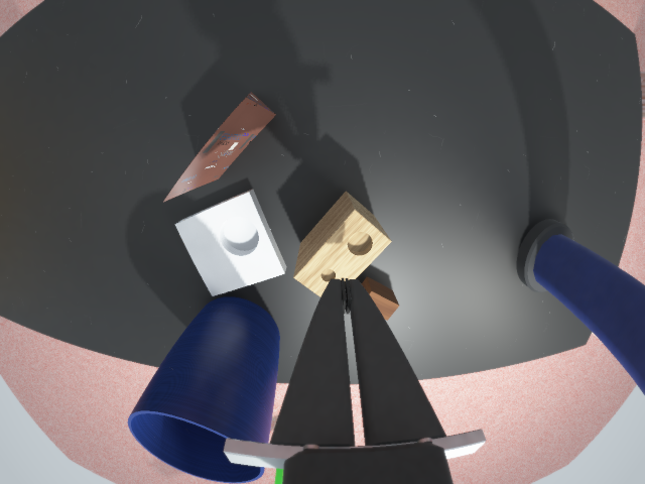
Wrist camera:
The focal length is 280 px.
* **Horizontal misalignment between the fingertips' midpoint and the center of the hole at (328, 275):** 12mm
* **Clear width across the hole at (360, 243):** 18mm
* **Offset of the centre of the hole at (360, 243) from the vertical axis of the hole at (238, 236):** 103mm
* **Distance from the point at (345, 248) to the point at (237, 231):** 120mm
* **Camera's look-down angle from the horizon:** 70 degrees
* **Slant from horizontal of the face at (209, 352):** 89 degrees
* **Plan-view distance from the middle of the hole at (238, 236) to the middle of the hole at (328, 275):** 81mm
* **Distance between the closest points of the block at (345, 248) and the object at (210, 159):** 93mm
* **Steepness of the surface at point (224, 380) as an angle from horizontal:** 89 degrees
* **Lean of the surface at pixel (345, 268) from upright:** 90 degrees
